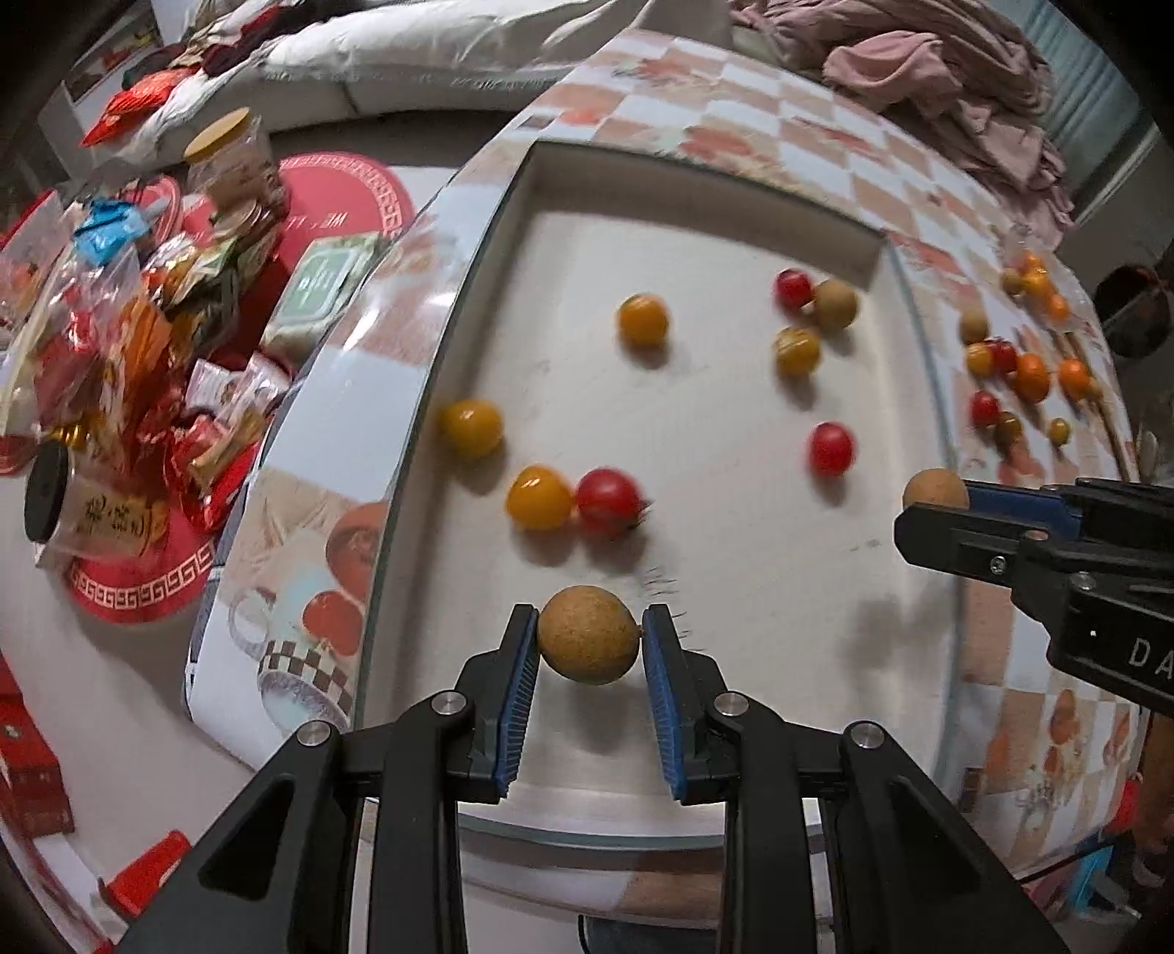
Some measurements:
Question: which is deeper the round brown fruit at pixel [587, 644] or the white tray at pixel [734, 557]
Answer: The white tray sits farther back.

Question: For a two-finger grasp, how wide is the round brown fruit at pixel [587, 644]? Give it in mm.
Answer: It measures about 26 mm.

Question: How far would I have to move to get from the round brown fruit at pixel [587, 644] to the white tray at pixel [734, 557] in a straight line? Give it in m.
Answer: ~0.078 m

